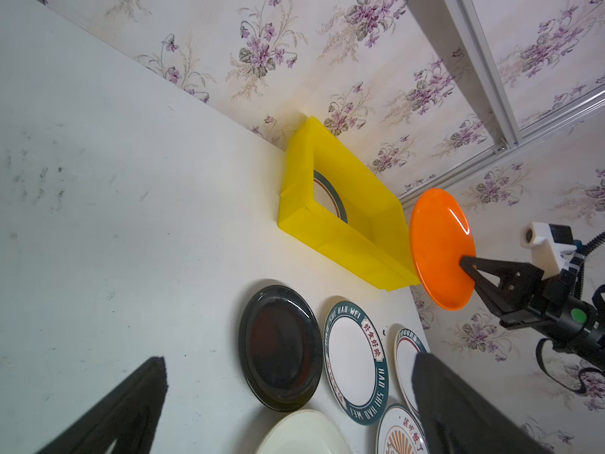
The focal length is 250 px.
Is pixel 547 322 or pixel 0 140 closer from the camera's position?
pixel 0 140

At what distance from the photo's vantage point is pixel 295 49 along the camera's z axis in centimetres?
47.0

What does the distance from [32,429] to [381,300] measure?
1.941 ft

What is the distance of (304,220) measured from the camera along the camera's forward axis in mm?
437

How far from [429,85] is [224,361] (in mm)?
650

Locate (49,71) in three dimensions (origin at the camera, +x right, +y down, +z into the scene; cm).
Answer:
(-30.6, -17.6, 29.3)

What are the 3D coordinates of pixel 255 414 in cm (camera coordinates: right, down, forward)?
(-5.7, 20.8, 30.3)

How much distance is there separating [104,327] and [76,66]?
1.041 feet

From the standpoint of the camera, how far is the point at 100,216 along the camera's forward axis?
0.271m

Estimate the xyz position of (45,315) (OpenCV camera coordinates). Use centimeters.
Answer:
(-22.1, 7.1, 21.1)

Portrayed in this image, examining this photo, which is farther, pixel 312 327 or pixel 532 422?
pixel 532 422

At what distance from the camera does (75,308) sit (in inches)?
8.90

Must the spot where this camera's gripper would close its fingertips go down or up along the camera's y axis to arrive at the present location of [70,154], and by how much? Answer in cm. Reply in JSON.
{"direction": "up", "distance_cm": 12.6}

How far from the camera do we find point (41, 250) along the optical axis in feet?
0.738

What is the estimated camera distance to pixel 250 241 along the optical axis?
408 millimetres

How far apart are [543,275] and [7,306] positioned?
0.587 m

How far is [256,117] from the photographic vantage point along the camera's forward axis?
0.546 m

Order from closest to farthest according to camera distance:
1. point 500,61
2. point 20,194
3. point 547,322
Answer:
point 20,194, point 547,322, point 500,61

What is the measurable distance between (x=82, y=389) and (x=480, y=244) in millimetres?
891

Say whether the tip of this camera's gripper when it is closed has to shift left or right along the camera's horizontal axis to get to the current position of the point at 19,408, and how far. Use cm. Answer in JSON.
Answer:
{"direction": "left", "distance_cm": 20.7}

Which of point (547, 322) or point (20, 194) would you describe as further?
point (547, 322)

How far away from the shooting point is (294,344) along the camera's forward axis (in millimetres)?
380

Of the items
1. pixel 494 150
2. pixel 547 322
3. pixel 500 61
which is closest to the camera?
pixel 547 322

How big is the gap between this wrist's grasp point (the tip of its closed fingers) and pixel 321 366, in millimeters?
322

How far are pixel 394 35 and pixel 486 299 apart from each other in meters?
0.456

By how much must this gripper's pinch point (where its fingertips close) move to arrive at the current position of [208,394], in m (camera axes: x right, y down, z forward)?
(-0.098, 0.121, 0.182)

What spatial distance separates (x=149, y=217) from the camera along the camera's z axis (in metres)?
0.308
